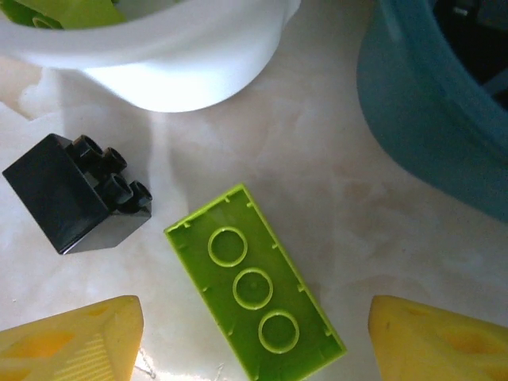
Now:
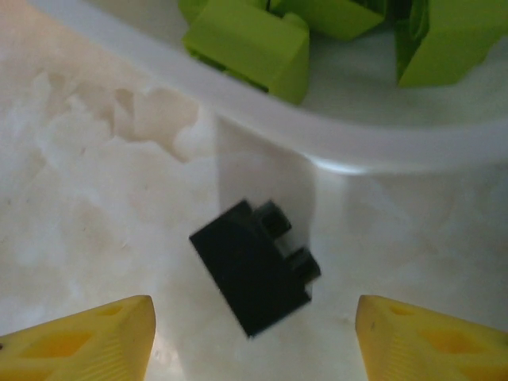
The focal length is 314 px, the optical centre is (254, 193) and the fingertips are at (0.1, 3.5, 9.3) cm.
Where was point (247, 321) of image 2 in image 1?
[57, 242]
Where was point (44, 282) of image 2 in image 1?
out of view
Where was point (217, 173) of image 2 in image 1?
[62, 126]
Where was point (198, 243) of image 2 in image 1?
[11, 178]
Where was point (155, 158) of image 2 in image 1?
[2, 117]
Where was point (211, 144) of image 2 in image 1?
[56, 100]
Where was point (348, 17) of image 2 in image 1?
out of view
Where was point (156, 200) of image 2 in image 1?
[5, 157]
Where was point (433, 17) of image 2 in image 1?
out of view
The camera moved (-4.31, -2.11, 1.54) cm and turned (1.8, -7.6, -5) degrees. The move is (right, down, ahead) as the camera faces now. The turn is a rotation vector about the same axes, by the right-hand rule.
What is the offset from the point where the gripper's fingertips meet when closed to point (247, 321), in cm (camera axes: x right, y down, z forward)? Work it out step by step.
Match in image 1: (57, 242)
Lens distortion: small
With the camera's turn undone = (57, 242) rotated by (-1.8, 7.6, 5) degrees = (107, 234)
Disparity in x = 107 - 247 = -140 px
Pixels from centre = 107 - 254 = -147 px
Depth = (focal length * move right - pixels from centre * move ahead) / disparity = (314 * (-4.31) - (-147) * 1.54) / (-140) = (-1353.34 - (-226.38)) / (-140) = -1126.96 / (-140) = 8.0 cm
Right of the camera = (x - centre x) * depth / focal length = (247 - 254) * 8.0 / 314 = -0.2 cm
Down from the camera = (y - centre y) * depth / focal length = (321 - 193) * 8.0 / 314 = 3.3 cm
From the fingertips = (right, down, depth) - fingertips = (-0.2, 3.3, 8.0) - (0.1, 3.5, 9.3) = (-0.3, -0.2, -1.3) cm
If I closed now, would that point be between the fingertips? yes
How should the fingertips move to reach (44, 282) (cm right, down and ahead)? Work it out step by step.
Match in image 1: out of view, so can't triangulate
Depth ~ 12.6 cm
Right of the camera = (x - centre x) * depth / focal length = (44 - 254) * 12.6 / 314 = -8.4 cm
Down from the camera = (y - centre y) * depth / focal length = (282 - 193) * 12.6 / 314 = 3.6 cm
From the fingertips = (right, down, depth) - fingertips = (-8.4, 3.6, 12.6) - (0.1, 3.5, 9.3) = (-8.5, 0.1, 3.3) cm
If I closed now, would that point be between the fingertips? no
